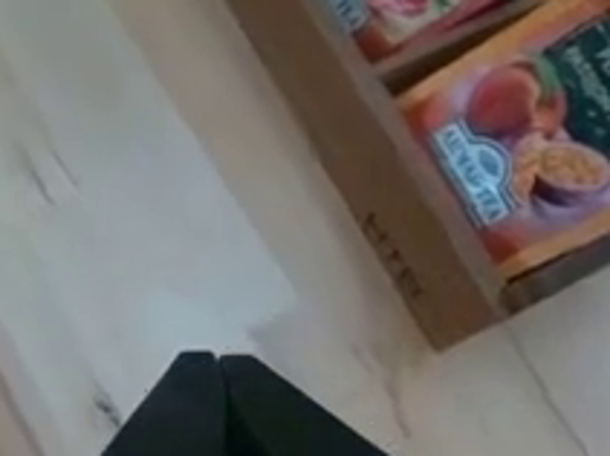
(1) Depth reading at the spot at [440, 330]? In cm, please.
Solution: 31.0 cm
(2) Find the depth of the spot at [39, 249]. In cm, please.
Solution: 29.7 cm
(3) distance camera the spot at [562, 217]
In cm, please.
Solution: 28.9 cm
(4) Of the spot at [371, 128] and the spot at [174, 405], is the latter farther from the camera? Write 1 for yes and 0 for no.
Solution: 0
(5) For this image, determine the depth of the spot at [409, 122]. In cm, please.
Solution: 30.3 cm
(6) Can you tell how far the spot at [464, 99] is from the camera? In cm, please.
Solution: 29.7 cm
